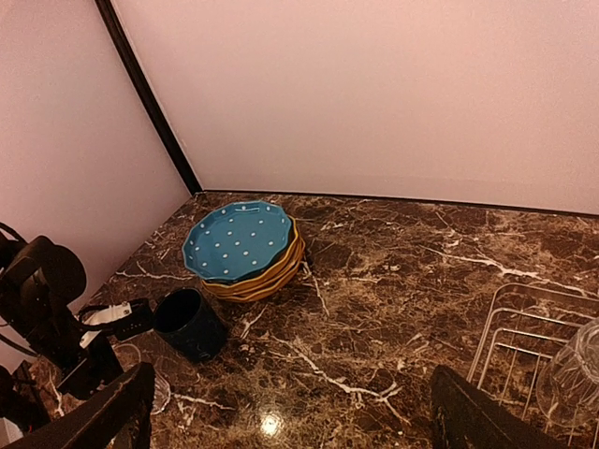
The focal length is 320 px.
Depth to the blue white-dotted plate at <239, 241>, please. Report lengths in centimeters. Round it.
55 cm
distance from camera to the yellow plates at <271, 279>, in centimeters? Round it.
49 cm
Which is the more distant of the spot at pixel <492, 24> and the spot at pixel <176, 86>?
the spot at pixel <176, 86>
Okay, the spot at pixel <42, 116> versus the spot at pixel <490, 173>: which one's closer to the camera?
the spot at pixel <490, 173>
